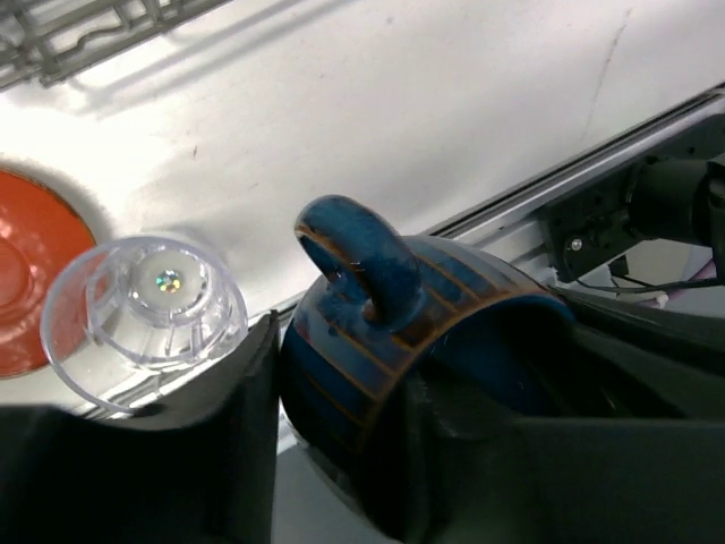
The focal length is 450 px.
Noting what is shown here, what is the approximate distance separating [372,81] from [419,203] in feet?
0.287

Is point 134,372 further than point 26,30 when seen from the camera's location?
Yes

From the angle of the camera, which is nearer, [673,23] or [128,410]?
[128,410]

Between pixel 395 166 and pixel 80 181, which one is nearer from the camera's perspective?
pixel 80 181

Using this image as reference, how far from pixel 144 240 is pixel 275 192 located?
0.276ft

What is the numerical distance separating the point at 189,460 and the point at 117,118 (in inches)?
9.79

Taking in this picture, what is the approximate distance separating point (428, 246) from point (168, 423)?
78 mm

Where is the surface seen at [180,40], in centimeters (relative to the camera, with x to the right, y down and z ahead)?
(-10.1, -13.1, 24.6)

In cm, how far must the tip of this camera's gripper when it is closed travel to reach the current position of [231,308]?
16.4

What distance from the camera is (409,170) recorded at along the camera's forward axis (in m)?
0.307

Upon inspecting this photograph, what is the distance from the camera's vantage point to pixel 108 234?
25.9cm

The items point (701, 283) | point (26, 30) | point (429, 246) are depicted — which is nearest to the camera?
point (429, 246)

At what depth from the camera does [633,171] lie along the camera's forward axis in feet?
1.144

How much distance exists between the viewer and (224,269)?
11.19 inches

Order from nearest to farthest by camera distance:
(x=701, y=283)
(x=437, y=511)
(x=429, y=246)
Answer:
(x=437, y=511) < (x=429, y=246) < (x=701, y=283)

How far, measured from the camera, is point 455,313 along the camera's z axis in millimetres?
99

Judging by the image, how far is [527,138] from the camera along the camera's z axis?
0.329 m

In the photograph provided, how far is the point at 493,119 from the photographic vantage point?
0.317 meters

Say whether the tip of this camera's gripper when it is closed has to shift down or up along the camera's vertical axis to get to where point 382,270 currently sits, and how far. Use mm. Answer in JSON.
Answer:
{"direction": "up", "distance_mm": 19}

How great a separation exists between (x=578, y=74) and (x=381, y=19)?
16.0 cm

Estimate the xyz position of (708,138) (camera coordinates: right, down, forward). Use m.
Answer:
(0.295, -0.116, 0.372)

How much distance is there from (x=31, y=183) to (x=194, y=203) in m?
0.081

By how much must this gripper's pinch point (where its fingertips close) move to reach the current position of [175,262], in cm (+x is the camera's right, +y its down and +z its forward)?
(-11.0, -2.6, 12.6)

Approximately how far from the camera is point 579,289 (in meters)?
0.384

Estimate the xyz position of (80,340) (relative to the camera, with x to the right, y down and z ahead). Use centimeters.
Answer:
(-16.7, 3.9, 26.2)

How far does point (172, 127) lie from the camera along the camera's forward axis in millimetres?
256

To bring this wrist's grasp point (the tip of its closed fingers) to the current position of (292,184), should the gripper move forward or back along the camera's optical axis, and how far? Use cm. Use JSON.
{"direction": "forward", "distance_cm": 13.6}
